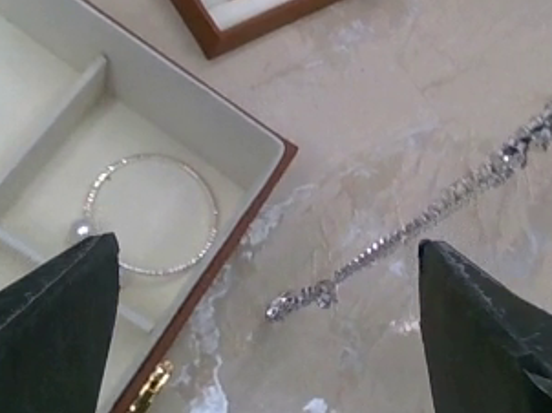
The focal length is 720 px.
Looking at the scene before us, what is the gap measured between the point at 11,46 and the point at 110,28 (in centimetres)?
6.9

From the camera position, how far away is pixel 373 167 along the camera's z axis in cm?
36.1

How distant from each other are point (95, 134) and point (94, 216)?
1.49 inches

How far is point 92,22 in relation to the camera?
281 mm

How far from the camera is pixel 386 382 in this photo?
1.086ft

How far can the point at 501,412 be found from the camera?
9.2 centimetres

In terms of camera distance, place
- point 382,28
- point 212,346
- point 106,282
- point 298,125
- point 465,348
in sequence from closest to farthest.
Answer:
point 465,348 < point 106,282 < point 212,346 < point 298,125 < point 382,28

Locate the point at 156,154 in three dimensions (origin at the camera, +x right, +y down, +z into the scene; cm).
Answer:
(-5.4, -2.4, 32.5)

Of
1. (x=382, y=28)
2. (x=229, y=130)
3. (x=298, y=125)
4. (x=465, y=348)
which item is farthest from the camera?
(x=382, y=28)

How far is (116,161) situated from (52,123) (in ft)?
0.133

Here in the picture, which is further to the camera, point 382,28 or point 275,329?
point 382,28

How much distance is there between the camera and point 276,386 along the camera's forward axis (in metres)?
0.317

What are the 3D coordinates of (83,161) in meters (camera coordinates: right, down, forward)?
(-0.084, -0.020, 0.315)

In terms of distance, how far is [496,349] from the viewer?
93mm

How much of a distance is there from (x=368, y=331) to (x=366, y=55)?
14.6 centimetres

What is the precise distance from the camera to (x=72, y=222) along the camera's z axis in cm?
30.6

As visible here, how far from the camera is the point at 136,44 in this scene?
277 millimetres

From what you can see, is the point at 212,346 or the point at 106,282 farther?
the point at 212,346

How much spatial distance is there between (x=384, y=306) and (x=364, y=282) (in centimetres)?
1.5

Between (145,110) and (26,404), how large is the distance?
0.750 ft

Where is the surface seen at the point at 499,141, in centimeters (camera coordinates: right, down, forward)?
(12.4, -3.6, 38.7)

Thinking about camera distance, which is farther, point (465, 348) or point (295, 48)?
point (295, 48)

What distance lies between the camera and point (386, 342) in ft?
1.104
